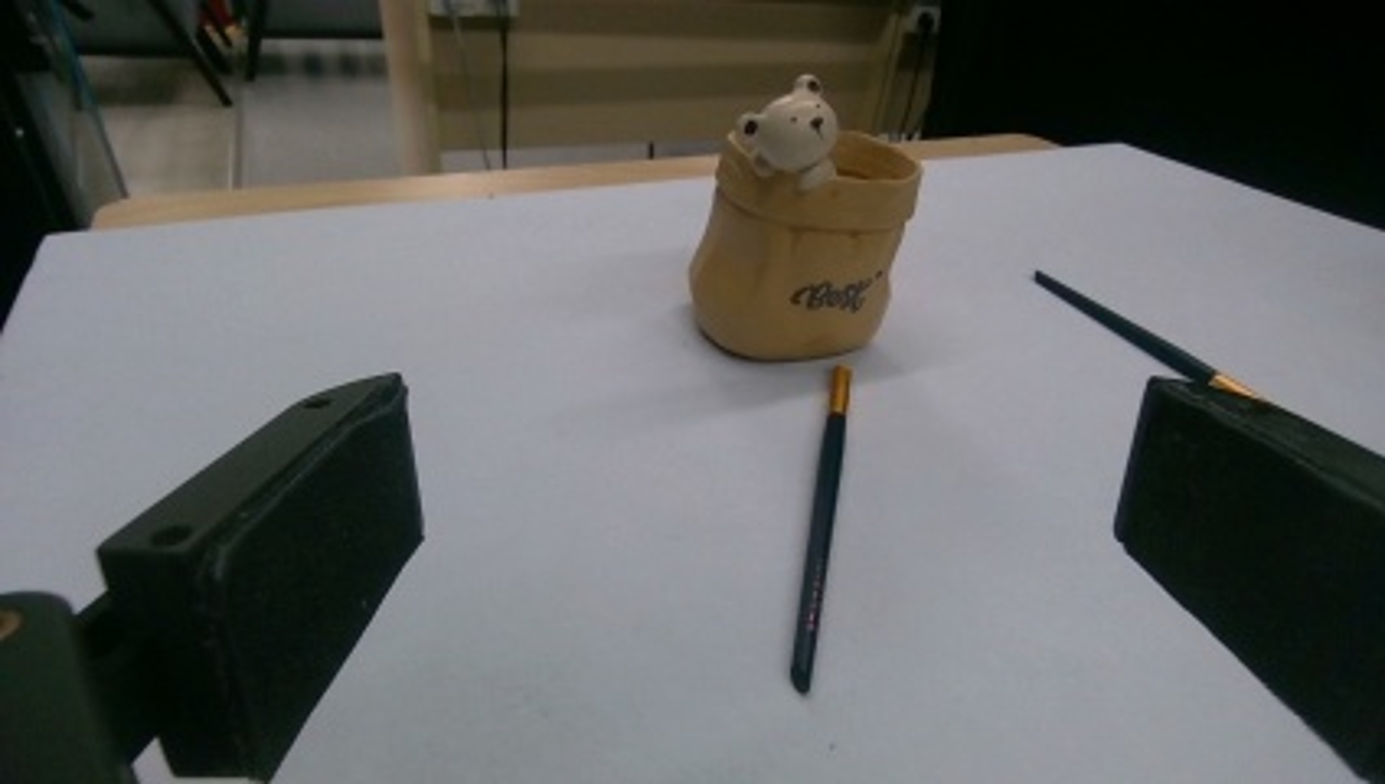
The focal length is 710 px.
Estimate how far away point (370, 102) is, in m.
2.954
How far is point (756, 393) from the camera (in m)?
0.272
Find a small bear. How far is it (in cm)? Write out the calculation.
Pixel: (792, 132)
Endpoints: (775, 100), (817, 185)
Size in pixels = sqrt((817 - 775)^2 + (185 - 100)^2) = 95 px
True size: about 3.1 cm
Depth = focal length * true size / size in pixels = 710 * 3.1 / 95 = 23.2 cm
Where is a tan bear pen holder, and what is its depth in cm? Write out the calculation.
Pixel: (795, 253)
Endpoints: (710, 219), (889, 268)
Size in pixels = sqrt((889 - 710)^2 + (268 - 219)^2) = 186 px
True size: about 7.3 cm
Depth = focal length * true size / size in pixels = 710 * 7.3 / 186 = 27.9 cm
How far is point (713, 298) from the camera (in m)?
0.282
